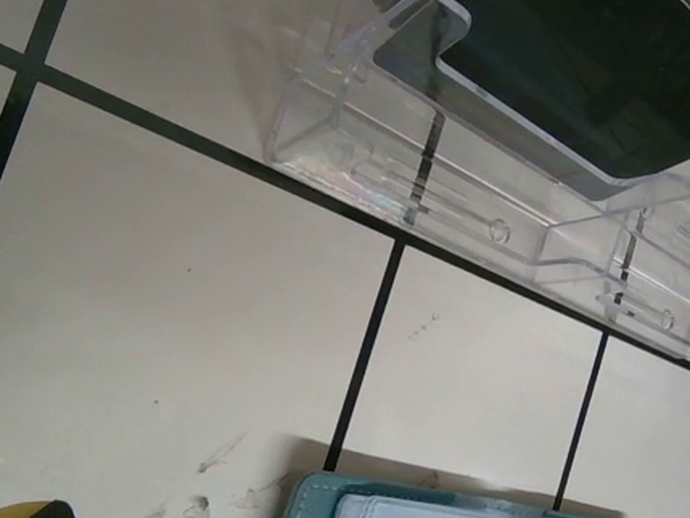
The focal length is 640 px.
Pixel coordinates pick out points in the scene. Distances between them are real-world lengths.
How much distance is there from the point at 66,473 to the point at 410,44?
0.396 ft

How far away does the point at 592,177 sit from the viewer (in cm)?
17.4

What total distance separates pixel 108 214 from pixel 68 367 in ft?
0.114

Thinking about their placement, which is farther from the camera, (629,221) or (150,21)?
(629,221)

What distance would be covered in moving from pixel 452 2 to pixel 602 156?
0.068 meters

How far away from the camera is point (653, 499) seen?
0.826 ft

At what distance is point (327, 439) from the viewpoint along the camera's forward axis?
17.4 cm

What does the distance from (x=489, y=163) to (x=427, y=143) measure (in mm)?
24

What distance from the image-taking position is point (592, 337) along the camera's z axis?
22.7 centimetres

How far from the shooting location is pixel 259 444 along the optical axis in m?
0.164

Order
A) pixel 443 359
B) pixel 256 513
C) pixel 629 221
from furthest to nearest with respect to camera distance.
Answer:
pixel 629 221, pixel 443 359, pixel 256 513

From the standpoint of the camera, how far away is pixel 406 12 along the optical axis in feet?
0.421

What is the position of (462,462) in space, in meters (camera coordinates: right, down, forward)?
(0.038, 0.065, 0.199)

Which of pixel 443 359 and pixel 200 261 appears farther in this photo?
pixel 443 359

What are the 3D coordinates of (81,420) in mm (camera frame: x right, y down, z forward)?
(-59, 36, 143)

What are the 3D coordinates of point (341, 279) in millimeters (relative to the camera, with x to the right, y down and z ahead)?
(-1, 6, 174)

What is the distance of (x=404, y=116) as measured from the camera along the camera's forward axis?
180 millimetres

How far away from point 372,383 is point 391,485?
0.097 ft

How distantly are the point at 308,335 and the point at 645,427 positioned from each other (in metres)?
0.159

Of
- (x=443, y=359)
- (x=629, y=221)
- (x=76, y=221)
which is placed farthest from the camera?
(x=629, y=221)

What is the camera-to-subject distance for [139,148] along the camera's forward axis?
147 mm

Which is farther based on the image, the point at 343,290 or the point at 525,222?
the point at 525,222

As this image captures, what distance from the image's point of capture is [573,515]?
219mm
